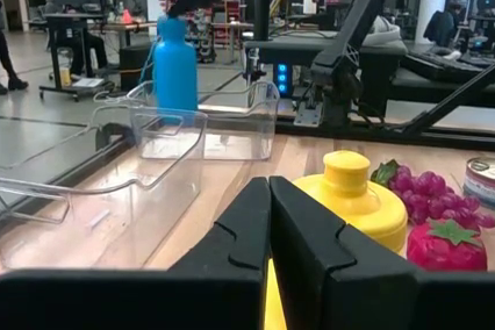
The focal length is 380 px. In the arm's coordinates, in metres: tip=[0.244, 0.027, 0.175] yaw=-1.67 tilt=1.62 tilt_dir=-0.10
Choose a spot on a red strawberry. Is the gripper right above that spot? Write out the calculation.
Red strawberry: at (444, 246)
Spot straight below the gripper: below the image
Error right in the image ≈ 0.166 m
Error up in the image ≈ 0.172 m
Image right, in the arm's axes = (cos(yaw), sin(yaw)) = (cos(-1.67), sin(-1.67)) = (-0.099, -0.995)
Image up, in the arm's axes = (-sin(yaw), cos(yaw)) = (0.995, -0.099)
Move = error right × image right + error up × image up = 0.166 × (-0.099, -0.995) + 0.172 × (0.995, -0.099) = (0.155, -0.182) m
Goal = tip + move = (0.244, 0.027) + (0.155, -0.182) = (0.399, -0.155) m
Distance to move = √(0.155² + (-0.182)²) = 0.239 m
Lined up (within 0.02 m)? 0.239 ≥ 0.02, so no
